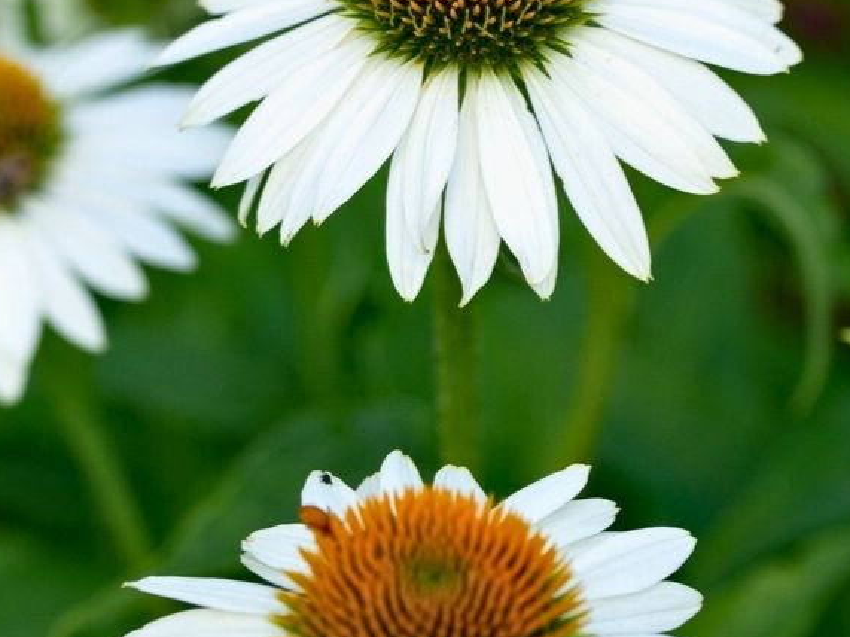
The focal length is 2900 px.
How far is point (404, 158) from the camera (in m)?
0.36
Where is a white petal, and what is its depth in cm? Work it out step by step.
Position in the image: (422, 182)
Opposite edges: (401, 295), (442, 69)
Span in the image = √((442 − 401)² + (295 − 69)²) = 230 px
True span ≈ 2.8 cm
Distance from the camera = focal length × true span ÷ span in the image = 2900 × 2.8 ÷ 230 = 35.3 cm
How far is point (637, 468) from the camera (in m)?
0.50
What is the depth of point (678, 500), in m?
0.50
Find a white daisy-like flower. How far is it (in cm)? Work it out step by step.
Position in the image: (486, 43)
Opposite edges: (168, 57), (776, 8)
Span in the image = √((776 − 168)² + (57 − 8)²) = 610 px
True span ≈ 7.9 cm
Distance from the camera = focal length × true span ÷ span in the image = 2900 × 7.9 ÷ 610 = 37.6 cm
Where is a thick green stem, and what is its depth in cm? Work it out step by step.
Position in the image: (454, 369)
Opposite edges: (442, 252), (462, 465)
Span in the image = √((462 − 442)² + (465 − 252)²) = 214 px
True span ≈ 2.9 cm
Distance from the camera = focal length × true span ÷ span in the image = 2900 × 2.9 ÷ 214 = 39.3 cm
